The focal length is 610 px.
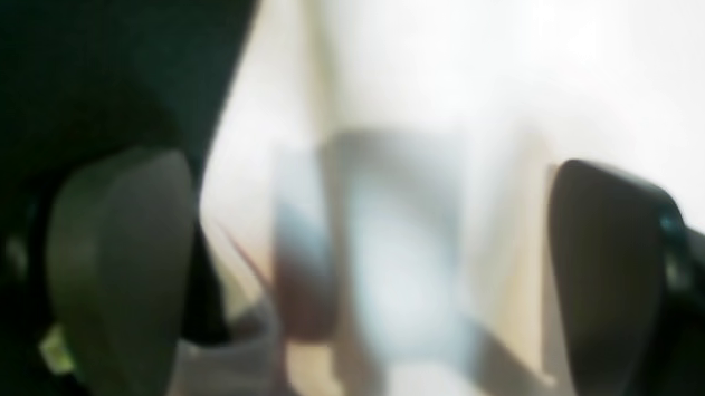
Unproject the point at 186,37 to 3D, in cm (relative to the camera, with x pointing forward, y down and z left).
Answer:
(12.7, -3.2, 3.3)

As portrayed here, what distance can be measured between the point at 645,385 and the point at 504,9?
7.5cm

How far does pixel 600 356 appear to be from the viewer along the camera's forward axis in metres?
0.08

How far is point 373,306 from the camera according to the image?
0.428ft

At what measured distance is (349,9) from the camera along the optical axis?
0.12 m

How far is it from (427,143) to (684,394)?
0.226 feet

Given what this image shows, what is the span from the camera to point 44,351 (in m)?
0.08

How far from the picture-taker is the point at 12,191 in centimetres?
13.4

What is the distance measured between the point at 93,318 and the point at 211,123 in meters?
0.06

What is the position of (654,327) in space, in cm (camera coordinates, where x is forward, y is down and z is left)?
(7.3, 1.6, -3.7)

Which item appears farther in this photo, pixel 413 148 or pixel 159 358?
pixel 413 148

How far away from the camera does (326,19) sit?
0.12 metres

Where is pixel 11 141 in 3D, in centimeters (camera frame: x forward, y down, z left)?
(13.2, -1.2, 7.2)

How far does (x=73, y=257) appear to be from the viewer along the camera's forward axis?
0.242 feet

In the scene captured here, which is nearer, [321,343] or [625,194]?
[625,194]

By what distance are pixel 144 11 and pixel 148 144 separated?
0.086 feet

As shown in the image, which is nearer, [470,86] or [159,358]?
[159,358]

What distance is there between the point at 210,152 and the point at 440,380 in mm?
70

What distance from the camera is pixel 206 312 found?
0.13 meters

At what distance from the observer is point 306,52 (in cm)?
12.5

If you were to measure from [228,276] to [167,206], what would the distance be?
4.0cm
